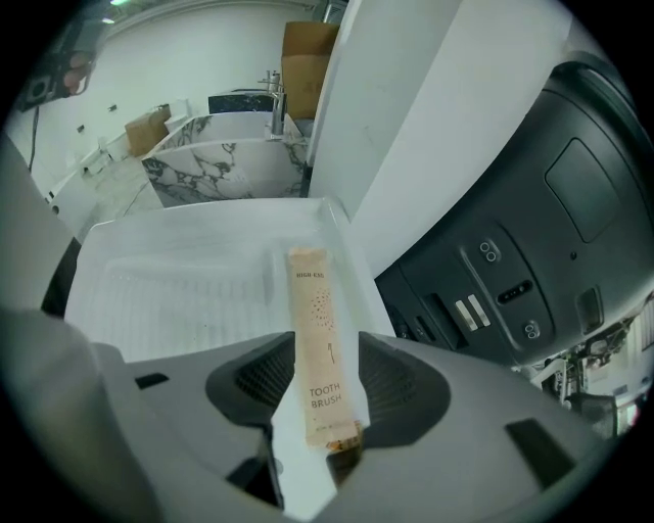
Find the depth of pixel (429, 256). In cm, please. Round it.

38 centimeters.

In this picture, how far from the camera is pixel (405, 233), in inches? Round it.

12 inches.

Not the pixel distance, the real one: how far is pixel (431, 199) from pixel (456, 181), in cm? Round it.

6 centimeters.

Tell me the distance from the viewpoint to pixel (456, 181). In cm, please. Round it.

20 centimeters.

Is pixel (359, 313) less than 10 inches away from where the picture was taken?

Yes.

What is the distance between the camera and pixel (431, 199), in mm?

231 millimeters.

